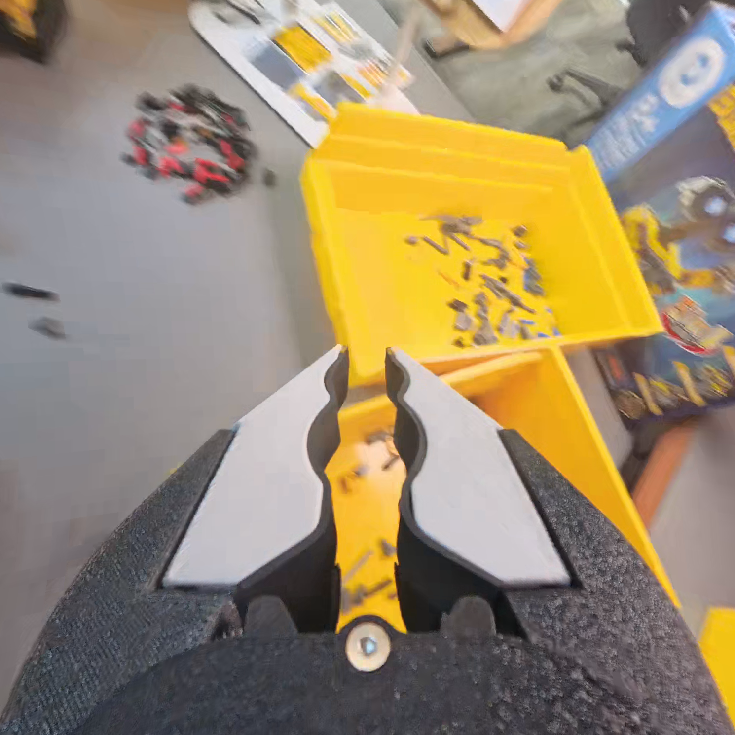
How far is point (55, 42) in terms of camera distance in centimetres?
35.3

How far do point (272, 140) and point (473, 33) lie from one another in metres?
0.200

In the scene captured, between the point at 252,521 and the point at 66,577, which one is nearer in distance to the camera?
the point at 252,521

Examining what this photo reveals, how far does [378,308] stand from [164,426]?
0.207 m

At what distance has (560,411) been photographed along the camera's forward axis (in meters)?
0.316

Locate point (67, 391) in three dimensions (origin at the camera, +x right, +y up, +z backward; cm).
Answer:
(-20.2, -1.7, -27.0)

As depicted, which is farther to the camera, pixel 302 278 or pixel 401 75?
pixel 401 75

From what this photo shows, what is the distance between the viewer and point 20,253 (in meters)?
0.290

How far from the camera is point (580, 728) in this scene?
0.138 ft

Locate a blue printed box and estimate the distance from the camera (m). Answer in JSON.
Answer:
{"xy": [729, 234], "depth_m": 0.344}

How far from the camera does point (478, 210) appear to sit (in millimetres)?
467

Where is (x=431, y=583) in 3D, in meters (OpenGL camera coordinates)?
(0.012, -0.040, -0.071)

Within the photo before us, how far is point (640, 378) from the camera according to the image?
0.429 meters

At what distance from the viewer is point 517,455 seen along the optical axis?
0.086m

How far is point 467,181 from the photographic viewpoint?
418 millimetres

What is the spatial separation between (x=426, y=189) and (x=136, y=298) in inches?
11.35

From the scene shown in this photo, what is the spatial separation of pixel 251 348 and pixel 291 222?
136 millimetres
